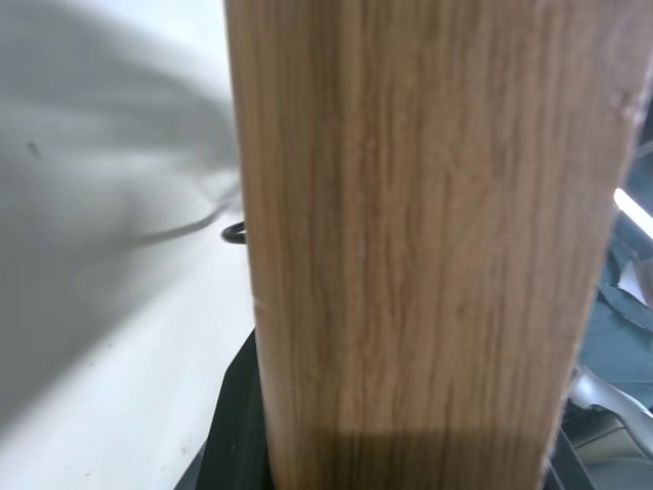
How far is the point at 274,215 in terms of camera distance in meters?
0.051

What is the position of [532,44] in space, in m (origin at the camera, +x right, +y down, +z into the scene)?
(0.022, -0.021, 0.042)

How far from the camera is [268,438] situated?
6.1cm

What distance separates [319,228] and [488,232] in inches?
0.81

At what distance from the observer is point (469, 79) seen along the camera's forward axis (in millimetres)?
43

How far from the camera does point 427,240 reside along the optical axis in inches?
1.95

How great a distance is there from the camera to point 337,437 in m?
0.058

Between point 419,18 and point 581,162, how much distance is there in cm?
2.4

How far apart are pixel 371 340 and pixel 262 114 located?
3.2 cm

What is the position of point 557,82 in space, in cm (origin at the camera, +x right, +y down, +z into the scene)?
(2.5, -1.8, 4.3)

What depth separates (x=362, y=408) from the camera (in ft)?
0.186

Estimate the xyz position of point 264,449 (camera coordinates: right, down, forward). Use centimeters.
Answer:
(-1.0, 3.1, 6.1)

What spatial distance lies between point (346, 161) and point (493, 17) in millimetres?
21

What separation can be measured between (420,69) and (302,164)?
0.017 metres

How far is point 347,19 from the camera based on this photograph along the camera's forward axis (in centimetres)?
4.2

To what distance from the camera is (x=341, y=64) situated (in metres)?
0.044

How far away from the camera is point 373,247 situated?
0.050m
